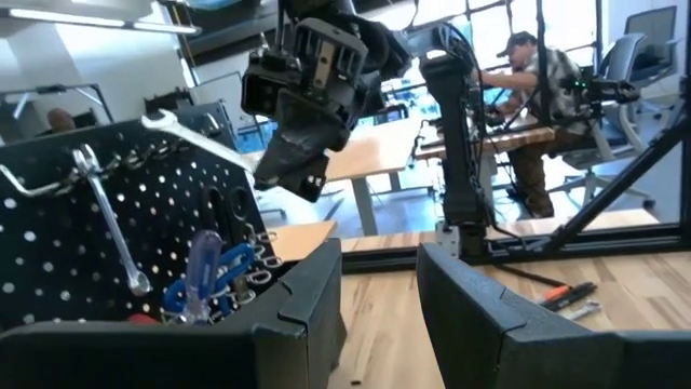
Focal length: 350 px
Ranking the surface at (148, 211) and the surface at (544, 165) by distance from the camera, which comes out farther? surface at (544, 165)
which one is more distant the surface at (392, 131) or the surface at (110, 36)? surface at (110, 36)
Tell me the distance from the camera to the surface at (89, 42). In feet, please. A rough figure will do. 13
